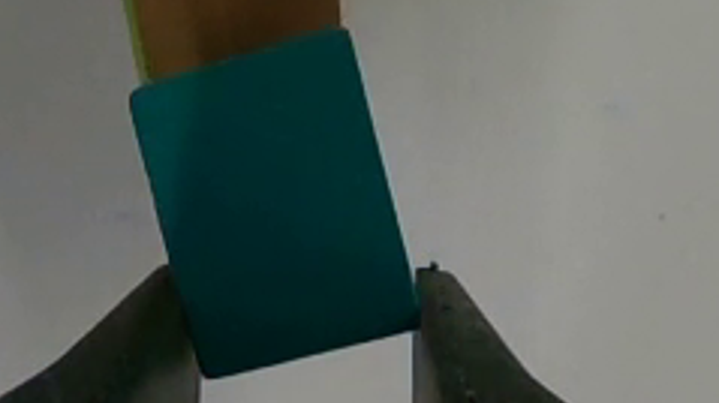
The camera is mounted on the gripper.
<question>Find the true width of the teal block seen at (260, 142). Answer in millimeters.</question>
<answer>approx. 25 millimeters</answer>
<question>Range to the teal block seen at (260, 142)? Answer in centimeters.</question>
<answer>approx. 13.0 centimeters</answer>
